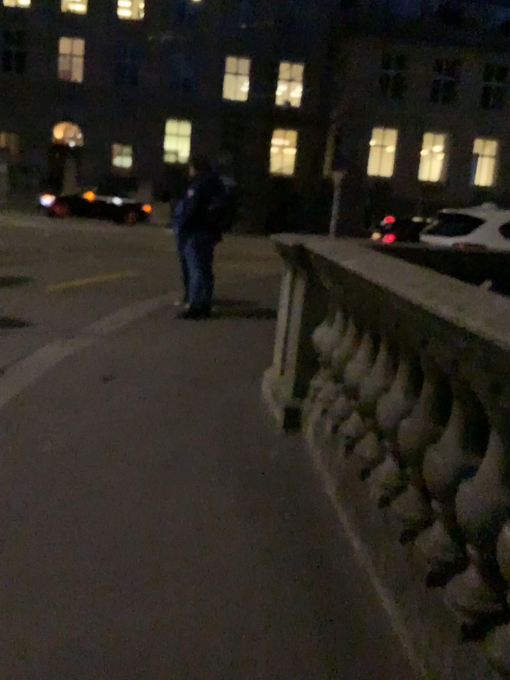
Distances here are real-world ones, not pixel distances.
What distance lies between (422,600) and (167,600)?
0.80m

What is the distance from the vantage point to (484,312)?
184cm

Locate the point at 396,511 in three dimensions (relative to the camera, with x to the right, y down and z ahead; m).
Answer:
(0.49, 0.59, 2.45)

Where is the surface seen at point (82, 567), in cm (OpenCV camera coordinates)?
(-60, 78, 243)

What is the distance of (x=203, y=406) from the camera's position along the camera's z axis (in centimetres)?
430

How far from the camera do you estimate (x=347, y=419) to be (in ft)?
10.2

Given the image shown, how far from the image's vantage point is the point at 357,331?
3.10 m

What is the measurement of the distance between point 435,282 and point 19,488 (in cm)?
193

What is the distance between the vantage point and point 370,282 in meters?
2.51

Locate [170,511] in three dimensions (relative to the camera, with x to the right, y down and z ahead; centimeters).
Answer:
(-35, 70, 289)

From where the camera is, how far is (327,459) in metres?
3.30

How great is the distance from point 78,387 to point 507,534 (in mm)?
3312

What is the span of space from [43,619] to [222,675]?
1.92 feet

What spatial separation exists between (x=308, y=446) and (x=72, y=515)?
135 cm

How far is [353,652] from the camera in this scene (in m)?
2.11

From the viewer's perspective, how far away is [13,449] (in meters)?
3.41

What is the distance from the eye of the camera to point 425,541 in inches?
86.0
